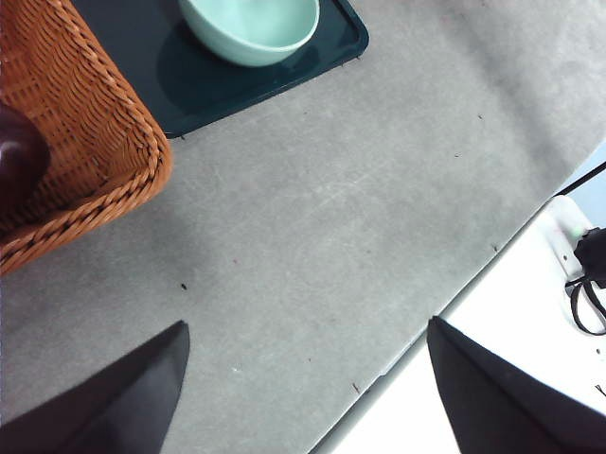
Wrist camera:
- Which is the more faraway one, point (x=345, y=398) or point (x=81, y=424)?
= point (x=345, y=398)
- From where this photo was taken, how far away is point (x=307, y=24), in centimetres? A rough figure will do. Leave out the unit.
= 37
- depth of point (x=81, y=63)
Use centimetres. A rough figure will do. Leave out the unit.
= 28
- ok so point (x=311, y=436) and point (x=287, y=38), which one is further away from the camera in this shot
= point (x=287, y=38)
